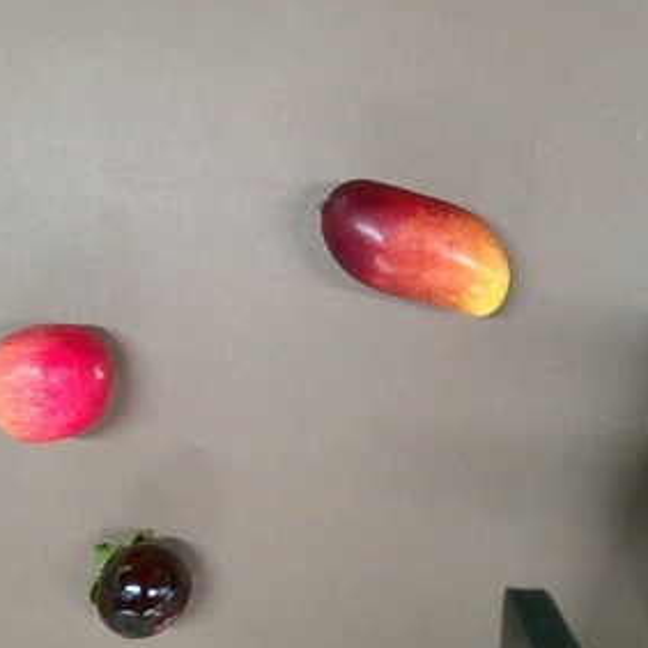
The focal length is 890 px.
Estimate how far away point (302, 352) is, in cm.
58.6
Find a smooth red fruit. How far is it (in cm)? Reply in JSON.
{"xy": [44, 380], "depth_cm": 53.1}
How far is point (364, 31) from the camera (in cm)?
57.3
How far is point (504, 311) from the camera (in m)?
0.573
